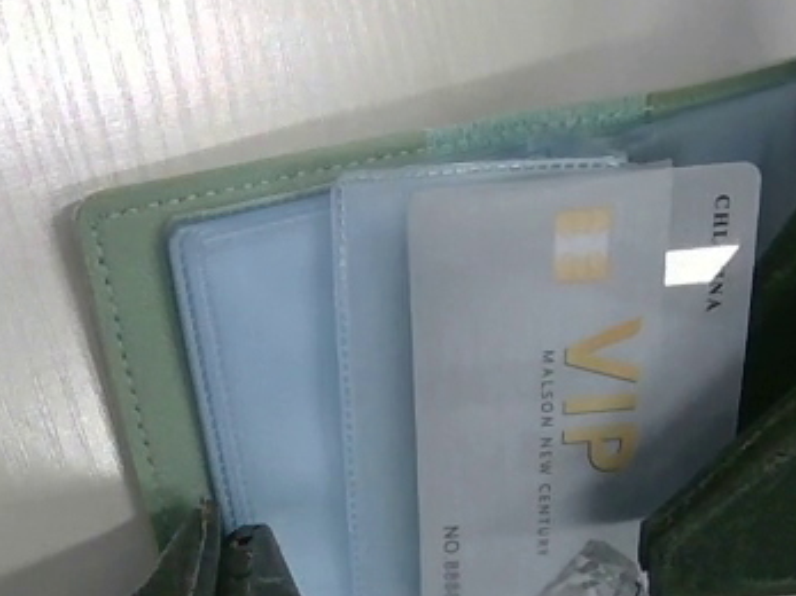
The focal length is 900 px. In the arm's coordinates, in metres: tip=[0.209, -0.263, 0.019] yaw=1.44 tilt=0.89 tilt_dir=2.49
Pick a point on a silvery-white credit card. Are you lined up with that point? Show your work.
Silvery-white credit card: pixel (579, 306)
Spot straight below the gripper: (216, 535)
Offset right in the image ~ 0.046 m
Offset up in the image ~ 0.039 m
Image right, in the arm's axes = (cos(yaw), sin(yaw)) = (cos(1.44), sin(1.44)) = (0.130, 0.991)
Image up, in the arm's axes = (-sin(yaw), cos(yaw)) = (-0.991, 0.130)
Move = offset right * image right + offset up * image up = 0.046 * (0.130, 0.991) + 0.039 * (-0.991, 0.130) = (-0.033, 0.051) m
New position = tip + move = (0.209, -0.263) + (-0.033, 0.051) = (0.176, -0.212) m
Length of the move = sqrt((-0.033)**2 + 0.051**2) = 0.061 m
Lined up (within 0.02 m)? 0.061 >= 0.02, so no
